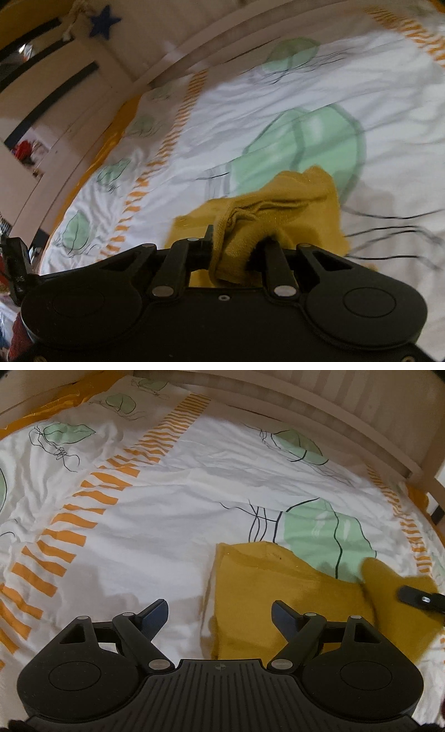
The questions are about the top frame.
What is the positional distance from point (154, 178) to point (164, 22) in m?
0.90

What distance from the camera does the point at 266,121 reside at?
40.2cm

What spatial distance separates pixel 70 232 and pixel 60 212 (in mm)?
267

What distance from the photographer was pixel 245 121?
46.3cm

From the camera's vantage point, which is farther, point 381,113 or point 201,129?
point 201,129

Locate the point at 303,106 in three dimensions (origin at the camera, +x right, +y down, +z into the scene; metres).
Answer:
(0.147, -0.145, 0.356)

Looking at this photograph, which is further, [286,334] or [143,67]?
[143,67]

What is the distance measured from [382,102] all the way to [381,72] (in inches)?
4.87

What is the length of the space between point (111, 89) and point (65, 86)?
304 mm

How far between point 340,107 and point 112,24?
1.31 metres

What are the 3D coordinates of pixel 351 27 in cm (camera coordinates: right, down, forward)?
(43.1, -53.1, 46.1)

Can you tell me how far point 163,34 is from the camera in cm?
88.6

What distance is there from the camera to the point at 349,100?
29.1 cm

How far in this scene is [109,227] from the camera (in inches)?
21.25

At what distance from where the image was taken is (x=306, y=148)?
301 millimetres

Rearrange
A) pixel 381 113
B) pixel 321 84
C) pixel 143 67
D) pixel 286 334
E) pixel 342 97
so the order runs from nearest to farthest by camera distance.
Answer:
1. pixel 286 334
2. pixel 381 113
3. pixel 342 97
4. pixel 321 84
5. pixel 143 67

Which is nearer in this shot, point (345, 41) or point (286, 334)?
point (286, 334)

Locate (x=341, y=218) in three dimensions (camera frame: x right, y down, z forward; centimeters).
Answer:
(13.2, 4.1, 20.7)

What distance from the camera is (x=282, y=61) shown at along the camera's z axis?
1.864 ft

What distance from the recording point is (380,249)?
15.5 centimetres

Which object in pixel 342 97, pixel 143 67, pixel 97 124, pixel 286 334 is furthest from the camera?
pixel 143 67

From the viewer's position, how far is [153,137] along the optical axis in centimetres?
74.8

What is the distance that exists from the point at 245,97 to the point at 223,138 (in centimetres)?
18.6
